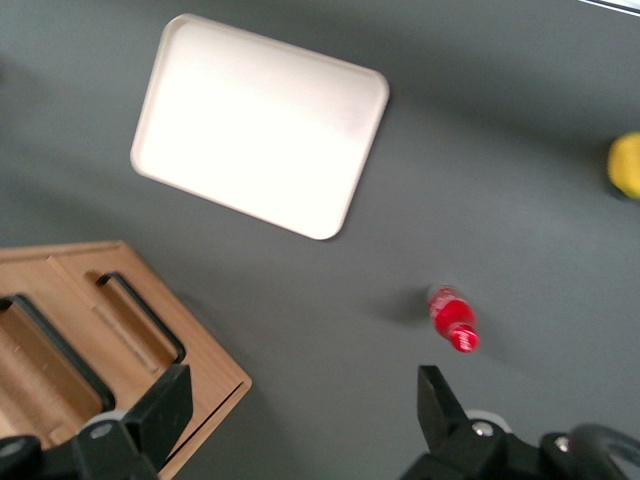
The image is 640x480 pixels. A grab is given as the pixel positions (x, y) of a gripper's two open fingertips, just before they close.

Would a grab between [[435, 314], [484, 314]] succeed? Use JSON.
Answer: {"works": false, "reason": "slips"}

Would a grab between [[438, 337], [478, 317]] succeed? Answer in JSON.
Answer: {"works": true}

